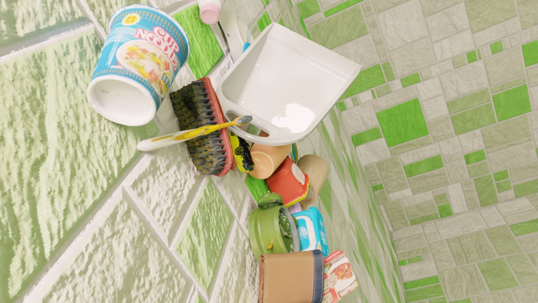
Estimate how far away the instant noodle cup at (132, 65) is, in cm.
43.0
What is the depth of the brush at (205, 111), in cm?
57.6
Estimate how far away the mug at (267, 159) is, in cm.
78.4
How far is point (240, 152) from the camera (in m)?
0.688
